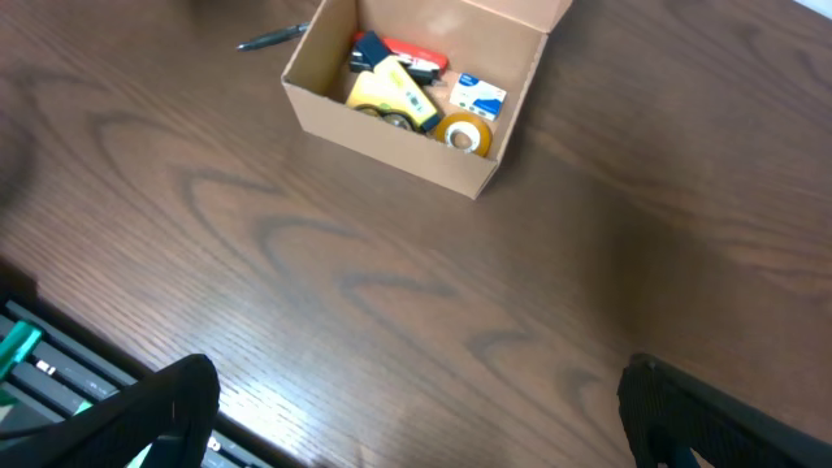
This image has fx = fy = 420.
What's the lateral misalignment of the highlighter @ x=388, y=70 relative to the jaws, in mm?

left 27

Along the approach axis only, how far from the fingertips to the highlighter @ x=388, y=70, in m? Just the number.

0.374

